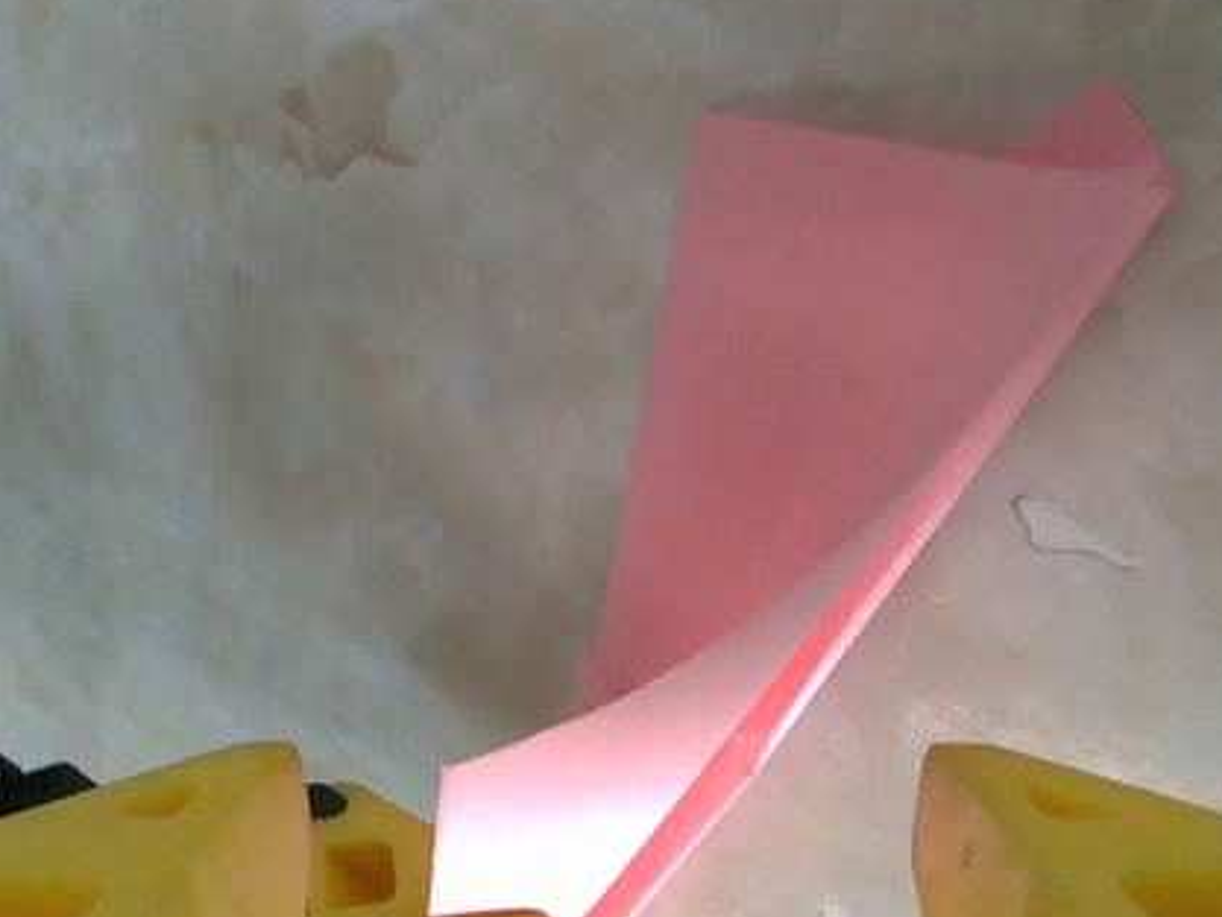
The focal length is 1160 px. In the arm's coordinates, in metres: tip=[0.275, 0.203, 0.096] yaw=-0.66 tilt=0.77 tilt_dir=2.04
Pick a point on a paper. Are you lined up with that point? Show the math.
Paper: at (871, 303)
Going straight down, the gripper lands at: (1027, 553)
Offset right in the image ≈ -0.024 m
Offset up in the image ≈ 0.034 m
Image right, in the arm's axes = (cos(yaw), sin(yaw)) = (cos(-0.66), sin(-0.66)) = (0.790, -0.613)
Image up, in the arm's axes = (-sin(yaw), cos(yaw)) = (0.613, 0.790)
Move = offset right × image right + offset up × image up = -0.024 × (0.790, -0.613) + 0.034 × (0.613, 0.790) = (0.002, 0.042) m
Target = tip + move = (0.275, 0.203) + (0.002, 0.042) = (0.277, 0.245) m
Length of the move = √(0.002² + 0.042²) = 0.042 m
Lined up (within 0.02 m)? 0.042 ≥ 0.02, so no
